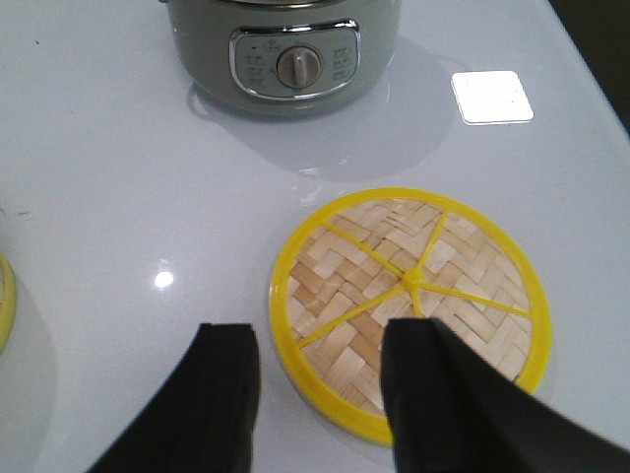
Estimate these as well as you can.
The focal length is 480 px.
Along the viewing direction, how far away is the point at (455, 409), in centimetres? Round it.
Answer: Approx. 8 cm.
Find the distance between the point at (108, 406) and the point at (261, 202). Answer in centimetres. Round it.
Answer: Approx. 21 cm.
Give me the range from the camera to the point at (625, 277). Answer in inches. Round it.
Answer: Approx. 17 in.
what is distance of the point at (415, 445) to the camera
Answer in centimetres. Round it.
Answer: Approx. 8 cm.
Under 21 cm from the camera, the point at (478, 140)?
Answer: No.
